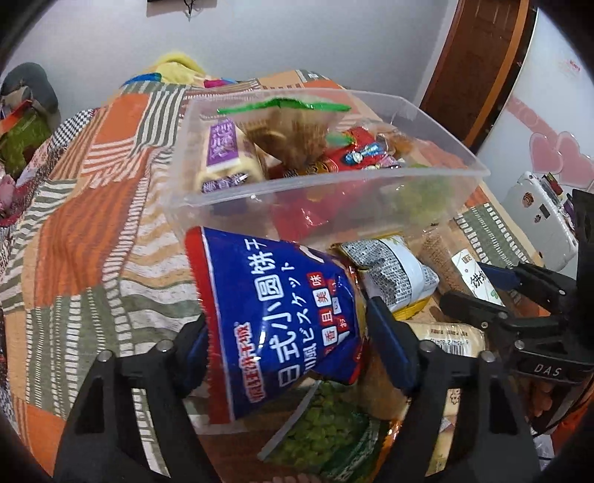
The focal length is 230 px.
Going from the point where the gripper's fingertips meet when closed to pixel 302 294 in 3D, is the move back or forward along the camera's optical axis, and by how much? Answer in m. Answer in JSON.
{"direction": "back", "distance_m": 0.043}

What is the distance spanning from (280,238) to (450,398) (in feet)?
0.451

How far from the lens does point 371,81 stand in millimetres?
1445

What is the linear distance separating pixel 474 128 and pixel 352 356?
1.316 meters

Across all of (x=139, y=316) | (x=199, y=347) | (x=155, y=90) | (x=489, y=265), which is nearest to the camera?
(x=199, y=347)

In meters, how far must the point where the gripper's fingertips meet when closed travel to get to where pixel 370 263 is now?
0.051

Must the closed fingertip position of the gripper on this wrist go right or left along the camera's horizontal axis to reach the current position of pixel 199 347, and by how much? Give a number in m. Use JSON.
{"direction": "left", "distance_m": 0.036}

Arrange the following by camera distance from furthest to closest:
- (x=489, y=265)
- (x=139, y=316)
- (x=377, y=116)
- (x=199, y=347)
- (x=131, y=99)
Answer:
1. (x=131, y=99)
2. (x=377, y=116)
3. (x=489, y=265)
4. (x=139, y=316)
5. (x=199, y=347)

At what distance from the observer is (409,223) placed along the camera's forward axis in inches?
6.92

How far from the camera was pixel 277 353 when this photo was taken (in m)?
0.074

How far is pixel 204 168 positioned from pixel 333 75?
1.702 m

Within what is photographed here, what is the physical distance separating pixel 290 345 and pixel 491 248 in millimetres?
235

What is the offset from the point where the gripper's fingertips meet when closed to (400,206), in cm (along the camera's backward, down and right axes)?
(-1.8, -5.9, 7.3)

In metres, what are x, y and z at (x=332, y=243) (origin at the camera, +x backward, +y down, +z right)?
(-0.167, 0.002, 0.026)

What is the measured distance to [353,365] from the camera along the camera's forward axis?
3.74 inches

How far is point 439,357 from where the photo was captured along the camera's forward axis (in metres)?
0.061

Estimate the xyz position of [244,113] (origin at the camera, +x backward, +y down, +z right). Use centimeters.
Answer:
(-12.1, -7.7, -3.2)

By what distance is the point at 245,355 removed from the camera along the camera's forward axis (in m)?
0.070

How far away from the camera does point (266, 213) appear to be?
115 mm

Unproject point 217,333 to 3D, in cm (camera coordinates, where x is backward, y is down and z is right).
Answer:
(-7.1, 3.2, -2.8)

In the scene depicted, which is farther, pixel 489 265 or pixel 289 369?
pixel 489 265

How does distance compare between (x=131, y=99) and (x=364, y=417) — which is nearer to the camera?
(x=364, y=417)

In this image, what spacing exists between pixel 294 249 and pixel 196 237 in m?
0.043

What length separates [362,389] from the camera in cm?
9.9

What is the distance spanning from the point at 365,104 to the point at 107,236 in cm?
30.4

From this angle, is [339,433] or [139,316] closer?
[339,433]

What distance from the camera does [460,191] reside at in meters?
0.156
